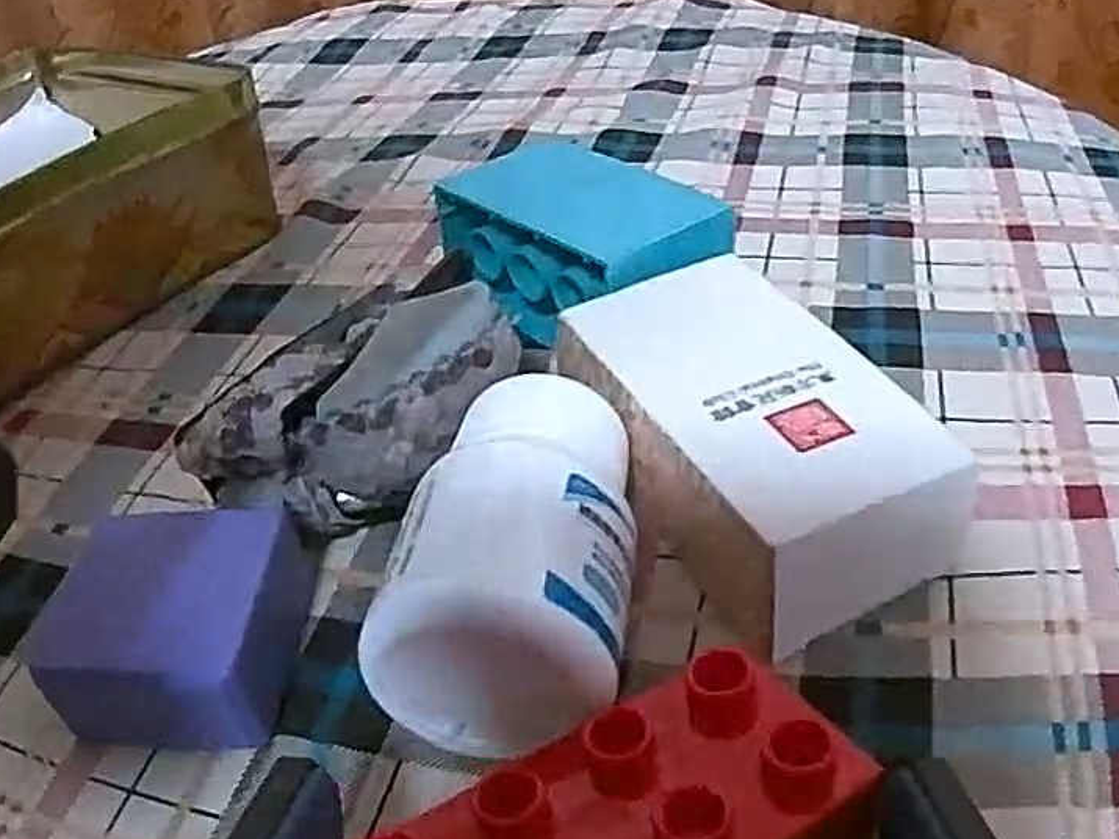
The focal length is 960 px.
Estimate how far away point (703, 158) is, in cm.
28.6
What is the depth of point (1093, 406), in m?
0.18
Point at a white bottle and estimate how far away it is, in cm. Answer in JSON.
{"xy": [503, 604], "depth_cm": 11.8}
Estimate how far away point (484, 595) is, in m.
0.12
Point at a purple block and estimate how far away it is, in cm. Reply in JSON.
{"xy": [172, 626], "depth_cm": 13.8}
